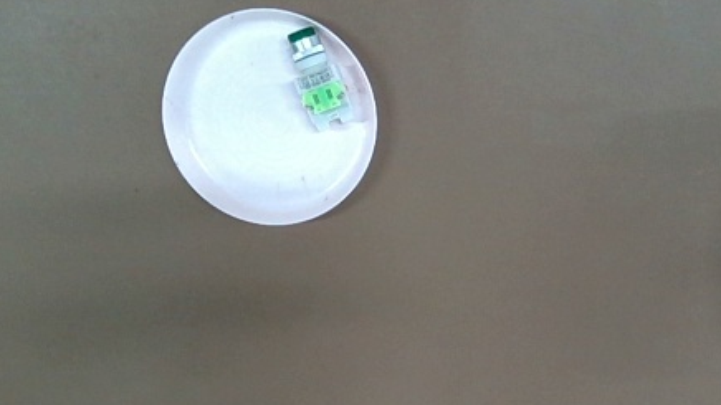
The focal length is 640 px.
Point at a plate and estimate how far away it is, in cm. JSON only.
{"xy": [243, 142], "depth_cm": 56.9}
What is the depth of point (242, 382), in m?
0.635
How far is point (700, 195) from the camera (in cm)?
58.1
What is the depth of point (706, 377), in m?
0.629
